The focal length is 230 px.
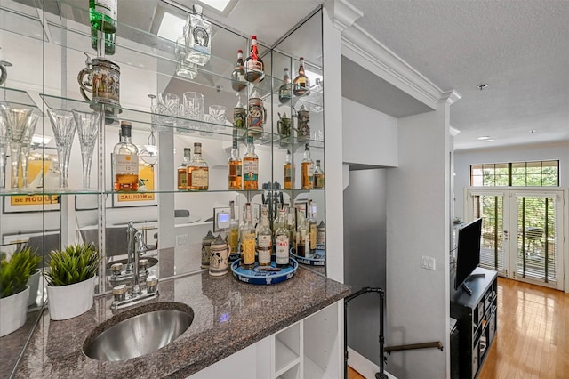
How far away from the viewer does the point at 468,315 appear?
7.52ft

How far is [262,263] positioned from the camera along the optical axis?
1123mm

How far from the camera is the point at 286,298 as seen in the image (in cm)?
89

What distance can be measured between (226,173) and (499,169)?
246 inches

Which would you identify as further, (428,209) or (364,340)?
(364,340)

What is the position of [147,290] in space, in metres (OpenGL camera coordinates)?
(-0.54, -0.40, -0.92)

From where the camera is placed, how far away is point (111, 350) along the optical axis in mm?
754

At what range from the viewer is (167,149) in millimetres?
1126

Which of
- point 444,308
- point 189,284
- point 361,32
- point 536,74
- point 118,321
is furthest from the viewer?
point 444,308

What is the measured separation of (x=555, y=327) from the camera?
3264 mm

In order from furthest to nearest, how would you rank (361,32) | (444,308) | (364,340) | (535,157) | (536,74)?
(535,157), (364,340), (444,308), (536,74), (361,32)

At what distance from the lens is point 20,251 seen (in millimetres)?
655

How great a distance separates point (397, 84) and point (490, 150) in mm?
5067

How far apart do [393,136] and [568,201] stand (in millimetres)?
4480

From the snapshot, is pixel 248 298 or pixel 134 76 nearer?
pixel 248 298

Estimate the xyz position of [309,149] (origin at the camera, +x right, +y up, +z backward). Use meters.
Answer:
(0.14, 0.22, -1.27)

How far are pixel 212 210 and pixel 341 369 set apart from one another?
3.29 ft

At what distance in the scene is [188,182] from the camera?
1.12 m

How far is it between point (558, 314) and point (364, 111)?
4.64 m

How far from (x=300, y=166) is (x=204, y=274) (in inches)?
29.1

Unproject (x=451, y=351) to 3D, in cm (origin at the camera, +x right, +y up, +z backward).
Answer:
(159, -154, -222)

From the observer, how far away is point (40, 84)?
2.61 feet

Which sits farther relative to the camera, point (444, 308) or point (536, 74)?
point (444, 308)
